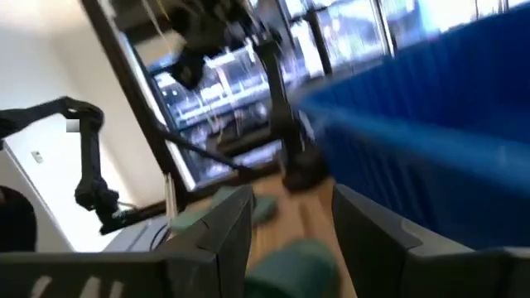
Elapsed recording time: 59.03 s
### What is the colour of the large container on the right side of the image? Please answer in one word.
Blue

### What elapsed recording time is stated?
The stated elapsed recording time is 59.03 seconds.

### Is the spot at (294, 265) less than 13 cm from where the fingers end? Yes or no?
No.

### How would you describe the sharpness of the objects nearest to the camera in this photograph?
The nearest objects appear noticeably blurred and out of focus.

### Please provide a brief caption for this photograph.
Tilted gripper view of a robotics workspace

